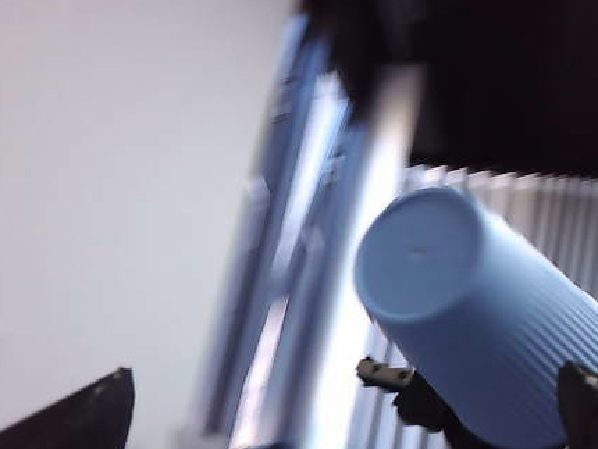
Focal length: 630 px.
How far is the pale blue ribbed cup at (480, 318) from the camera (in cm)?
26.9
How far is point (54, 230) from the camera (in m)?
1.084
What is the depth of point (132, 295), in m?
1.325
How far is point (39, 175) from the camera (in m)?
1.031
